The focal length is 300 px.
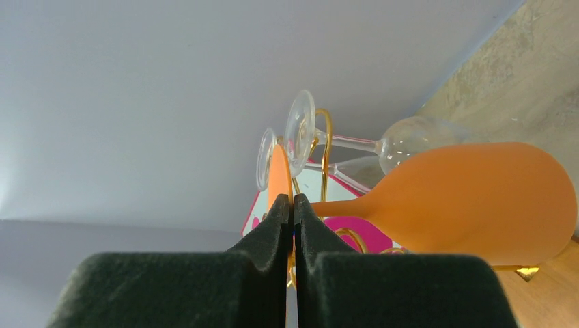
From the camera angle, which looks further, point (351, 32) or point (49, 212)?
point (49, 212)

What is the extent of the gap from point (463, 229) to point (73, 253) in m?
1.044

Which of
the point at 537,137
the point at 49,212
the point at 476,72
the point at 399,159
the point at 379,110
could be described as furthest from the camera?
the point at 49,212

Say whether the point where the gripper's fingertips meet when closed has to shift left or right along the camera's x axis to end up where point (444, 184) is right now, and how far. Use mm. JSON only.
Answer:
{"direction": "right", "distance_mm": 85}

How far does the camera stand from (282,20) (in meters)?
0.419

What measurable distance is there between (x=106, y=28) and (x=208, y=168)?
0.372 metres

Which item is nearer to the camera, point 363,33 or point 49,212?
point 363,33

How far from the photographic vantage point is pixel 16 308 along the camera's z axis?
2.484 feet

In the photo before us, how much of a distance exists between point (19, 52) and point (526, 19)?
721mm

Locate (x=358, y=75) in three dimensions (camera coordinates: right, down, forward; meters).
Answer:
(0.111, -0.163, 0.517)

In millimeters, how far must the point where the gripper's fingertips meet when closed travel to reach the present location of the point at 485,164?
117

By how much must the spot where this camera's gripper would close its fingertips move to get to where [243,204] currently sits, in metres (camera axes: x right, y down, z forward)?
(-0.155, 0.093, 0.752)

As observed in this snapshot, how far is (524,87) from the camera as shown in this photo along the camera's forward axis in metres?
0.405

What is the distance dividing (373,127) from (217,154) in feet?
1.157

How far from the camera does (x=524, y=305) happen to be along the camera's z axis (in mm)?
356

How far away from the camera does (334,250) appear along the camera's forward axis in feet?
0.258

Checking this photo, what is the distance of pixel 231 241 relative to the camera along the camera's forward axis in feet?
3.478

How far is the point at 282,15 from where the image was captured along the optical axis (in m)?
0.413

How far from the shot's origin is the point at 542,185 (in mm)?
167

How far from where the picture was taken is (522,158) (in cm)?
17.7

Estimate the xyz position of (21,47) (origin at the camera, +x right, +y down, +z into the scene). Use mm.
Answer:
(-385, -171, 413)

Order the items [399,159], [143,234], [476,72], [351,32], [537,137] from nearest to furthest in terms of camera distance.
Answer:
[399,159], [537,137], [351,32], [476,72], [143,234]

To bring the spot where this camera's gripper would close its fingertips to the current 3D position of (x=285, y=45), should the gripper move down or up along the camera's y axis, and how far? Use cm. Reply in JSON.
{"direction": "up", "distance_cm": 20.4}

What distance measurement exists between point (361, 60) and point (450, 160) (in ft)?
1.184

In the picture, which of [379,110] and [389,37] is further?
[379,110]

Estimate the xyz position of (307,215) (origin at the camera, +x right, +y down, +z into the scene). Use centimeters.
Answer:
(0.5, 1.7, 11.0)

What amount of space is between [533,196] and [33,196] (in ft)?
3.253
